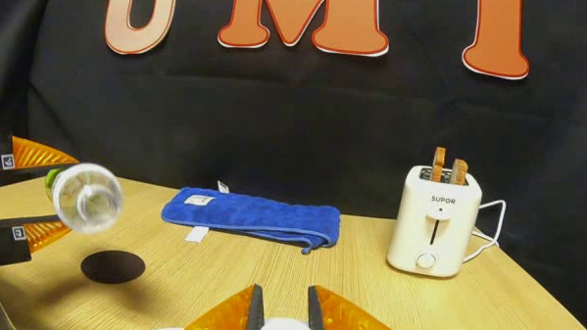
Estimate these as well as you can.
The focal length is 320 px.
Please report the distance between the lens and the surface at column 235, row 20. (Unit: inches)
22.1 inches.
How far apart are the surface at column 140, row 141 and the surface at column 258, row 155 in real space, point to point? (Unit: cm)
30.2 centimeters.
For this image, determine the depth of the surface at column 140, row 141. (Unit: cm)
68.2 centimeters.
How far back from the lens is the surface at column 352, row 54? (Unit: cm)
52.0 centimeters.
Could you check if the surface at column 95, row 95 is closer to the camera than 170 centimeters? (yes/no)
Yes.
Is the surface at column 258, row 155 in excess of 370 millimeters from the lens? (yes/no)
Yes.
